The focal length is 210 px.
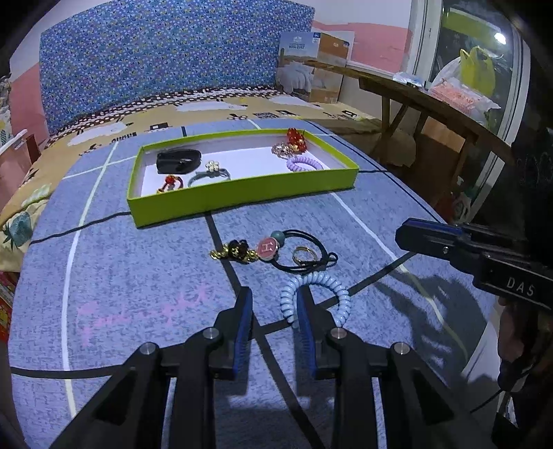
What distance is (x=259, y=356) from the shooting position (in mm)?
118

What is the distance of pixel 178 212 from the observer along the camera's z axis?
0.630 ft

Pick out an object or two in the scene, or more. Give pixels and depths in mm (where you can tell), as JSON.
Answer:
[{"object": "tray", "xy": [242, 200], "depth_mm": 217}, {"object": "coil tie", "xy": [340, 294]}]

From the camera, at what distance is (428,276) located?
0.180m

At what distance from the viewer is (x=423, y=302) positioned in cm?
15.8

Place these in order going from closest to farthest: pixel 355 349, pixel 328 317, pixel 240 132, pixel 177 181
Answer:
pixel 355 349
pixel 328 317
pixel 177 181
pixel 240 132

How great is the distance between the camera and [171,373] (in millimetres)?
62

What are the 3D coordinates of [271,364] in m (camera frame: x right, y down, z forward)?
(-0.001, 0.079, 0.115)

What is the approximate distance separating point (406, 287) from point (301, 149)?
27.5 centimetres

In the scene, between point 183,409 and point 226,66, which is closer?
point 183,409

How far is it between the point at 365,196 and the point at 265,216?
0.151 m

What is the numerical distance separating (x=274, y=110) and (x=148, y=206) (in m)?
0.891

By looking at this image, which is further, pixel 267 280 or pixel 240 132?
pixel 240 132

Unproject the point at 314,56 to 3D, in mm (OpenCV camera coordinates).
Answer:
(251, -1104, 929)

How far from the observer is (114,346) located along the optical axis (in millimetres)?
102

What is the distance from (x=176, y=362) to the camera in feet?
0.208

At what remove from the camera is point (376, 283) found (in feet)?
0.558

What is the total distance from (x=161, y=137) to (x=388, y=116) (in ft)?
2.753
